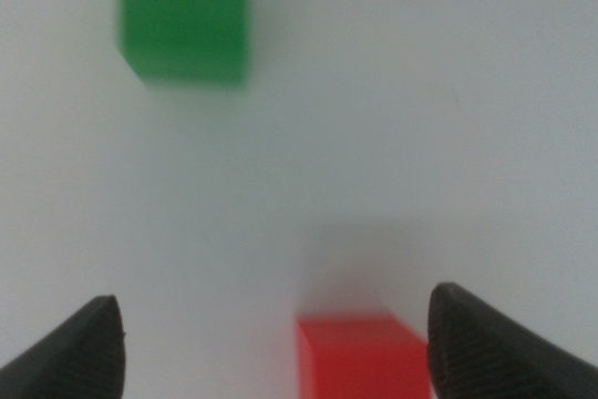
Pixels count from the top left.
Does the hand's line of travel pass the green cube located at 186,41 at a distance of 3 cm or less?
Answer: no
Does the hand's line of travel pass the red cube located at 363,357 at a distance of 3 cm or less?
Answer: no
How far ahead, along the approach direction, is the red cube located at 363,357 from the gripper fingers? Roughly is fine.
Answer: 4 cm
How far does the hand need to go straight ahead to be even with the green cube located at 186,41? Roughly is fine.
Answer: 11 cm
